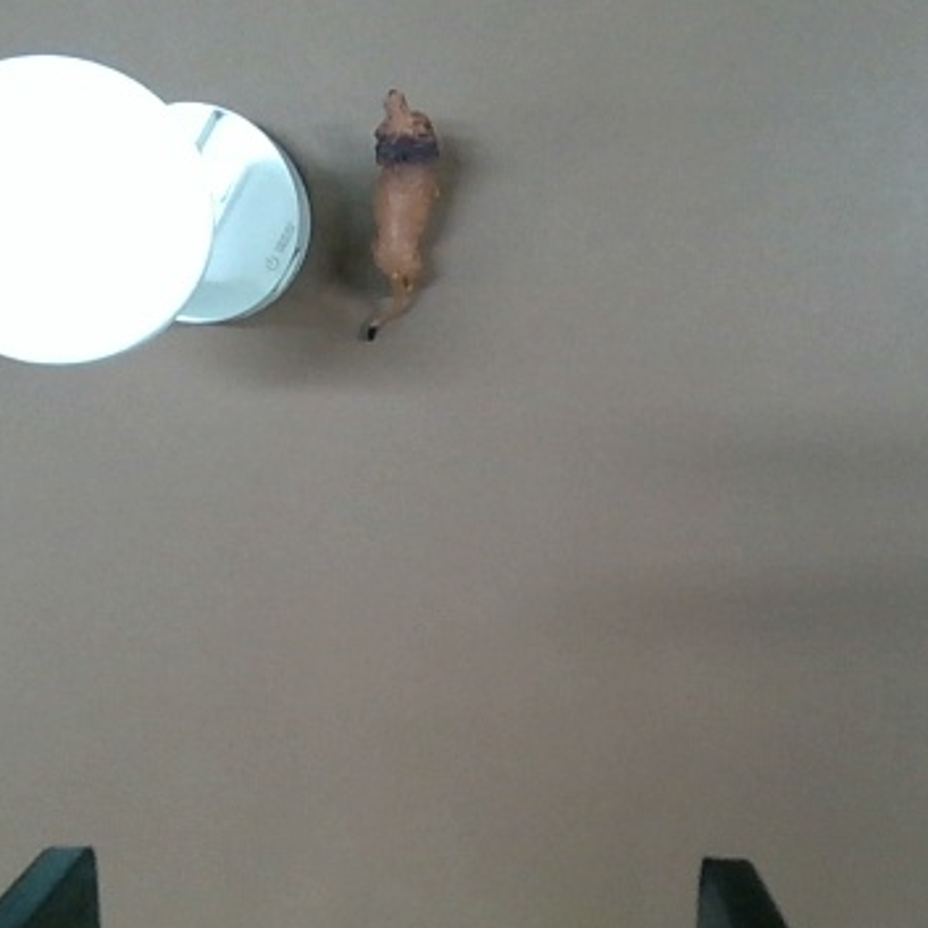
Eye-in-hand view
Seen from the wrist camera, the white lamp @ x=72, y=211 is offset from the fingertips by 5.3 in to the left.
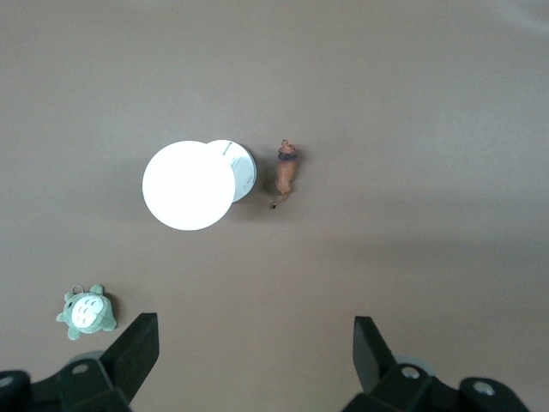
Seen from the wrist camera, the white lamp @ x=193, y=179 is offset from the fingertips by 3.8 in to the left.
